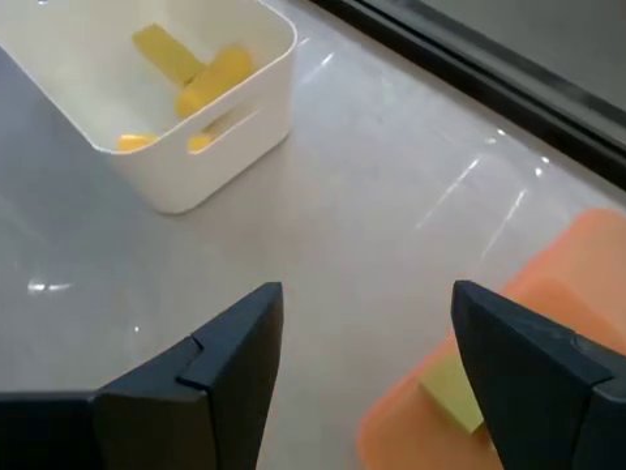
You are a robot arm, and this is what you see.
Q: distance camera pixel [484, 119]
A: 33.2 cm
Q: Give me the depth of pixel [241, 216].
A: 29.7 cm
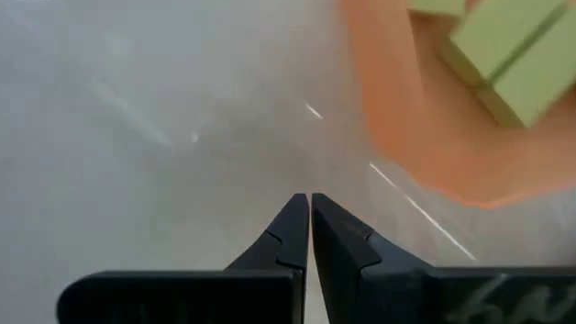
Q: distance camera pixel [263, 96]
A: 16.4 cm
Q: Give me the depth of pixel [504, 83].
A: 14.2 cm
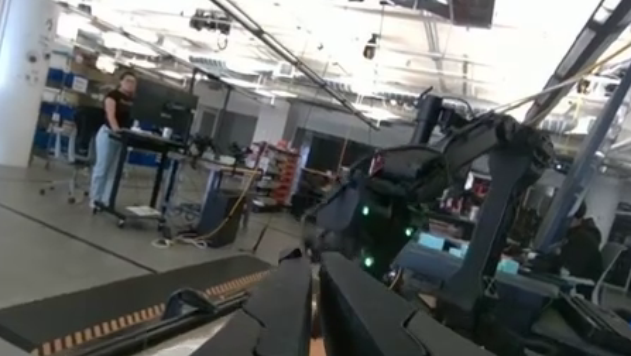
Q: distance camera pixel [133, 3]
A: 527.0 cm
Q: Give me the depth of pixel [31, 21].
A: 478.6 cm
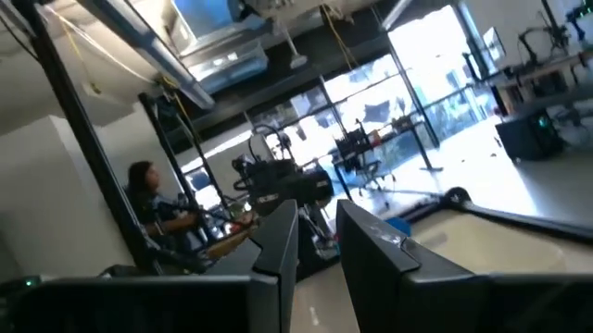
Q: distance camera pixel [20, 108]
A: 283.6 cm
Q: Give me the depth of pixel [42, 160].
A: 294.5 cm
